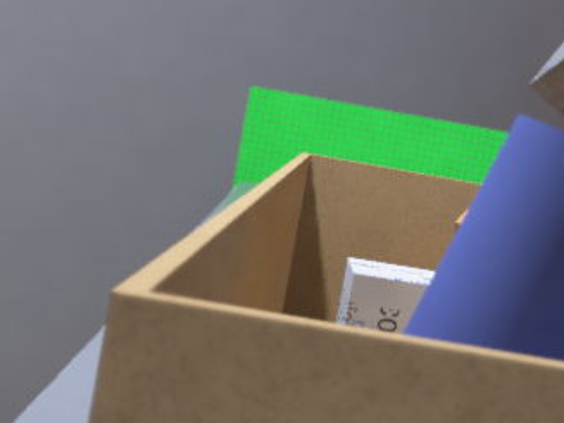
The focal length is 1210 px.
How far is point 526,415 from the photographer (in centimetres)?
20.8

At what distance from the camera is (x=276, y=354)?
0.689 feet

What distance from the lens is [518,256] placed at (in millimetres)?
324

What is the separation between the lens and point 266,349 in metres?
0.210

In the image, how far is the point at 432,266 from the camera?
802 mm

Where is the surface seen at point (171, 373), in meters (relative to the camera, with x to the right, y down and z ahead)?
(-0.018, 0.027, 0.212)

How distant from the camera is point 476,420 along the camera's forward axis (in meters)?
0.209

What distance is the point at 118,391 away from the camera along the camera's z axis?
212 mm

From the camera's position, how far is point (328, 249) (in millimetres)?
806

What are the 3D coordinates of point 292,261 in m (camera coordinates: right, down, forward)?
(0.007, 0.033, 0.809)

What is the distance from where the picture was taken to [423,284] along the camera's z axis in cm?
67.8

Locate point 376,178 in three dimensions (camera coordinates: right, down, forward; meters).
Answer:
(0.063, -0.022, 0.800)
